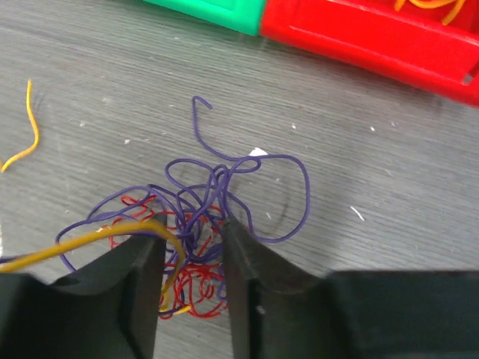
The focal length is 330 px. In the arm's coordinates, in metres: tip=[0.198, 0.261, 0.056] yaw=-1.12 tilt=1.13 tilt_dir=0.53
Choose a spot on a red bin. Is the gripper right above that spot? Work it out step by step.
Red bin: pixel (455, 59)
Where the gripper would land: (203, 230)
Offset right in the image ~ 0.125 m
Offset up in the image ~ 0.074 m
Image right, in the arm's axes = (cos(yaw), sin(yaw)) = (cos(-1.12), sin(-1.12)) = (0.436, -0.900)
Image up, in the arm's axes = (-sin(yaw), cos(yaw)) = (0.900, 0.436)
Move = offset right * image right + offset up * image up = 0.125 * (0.436, -0.900) + 0.074 * (0.900, 0.436) = (0.121, -0.080) m
Goal = tip + move = (0.198, 0.261) + (0.121, -0.080) = (0.319, 0.181) m
Length of the move = sqrt(0.121**2 + (-0.080)**2) = 0.145 m
Lined up (within 0.02 m)? 0.145 >= 0.02, so no
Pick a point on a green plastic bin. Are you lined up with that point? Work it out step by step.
Green plastic bin: pixel (236, 14)
Where the gripper would land: (203, 230)
Offset right in the image ~ 0.024 m
Offset up in the image ~ 0.114 m
Image right, in the arm's axes = (cos(yaw), sin(yaw)) = (cos(-1.12), sin(-1.12)) = (0.436, -0.900)
Image up, in the arm's axes = (-sin(yaw), cos(yaw)) = (0.900, 0.436)
Move = offset right * image right + offset up * image up = 0.024 * (0.436, -0.900) + 0.114 * (0.900, 0.436) = (0.113, 0.028) m
Goal = tip + move = (0.198, 0.261) + (0.113, 0.028) = (0.311, 0.289) m
Length of the move = sqrt(0.113**2 + 0.028**2) = 0.116 m
Lined up (within 0.02 m)? 0.116 >= 0.02, so no
